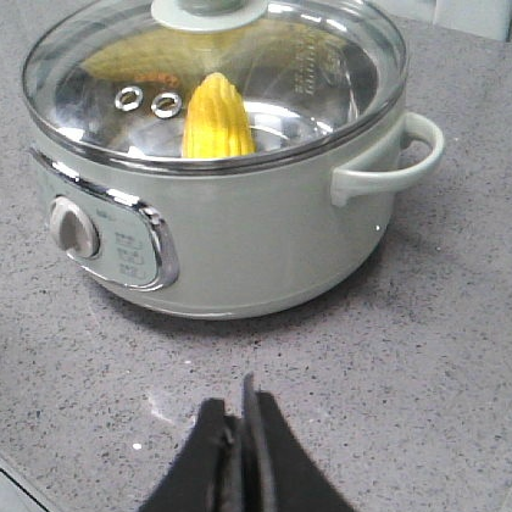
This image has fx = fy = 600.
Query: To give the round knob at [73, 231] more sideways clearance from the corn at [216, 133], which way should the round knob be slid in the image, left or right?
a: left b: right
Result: a
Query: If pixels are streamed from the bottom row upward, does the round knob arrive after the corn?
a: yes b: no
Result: b
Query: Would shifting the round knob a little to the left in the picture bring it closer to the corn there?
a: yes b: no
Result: b
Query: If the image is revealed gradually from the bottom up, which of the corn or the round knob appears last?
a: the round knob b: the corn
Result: b
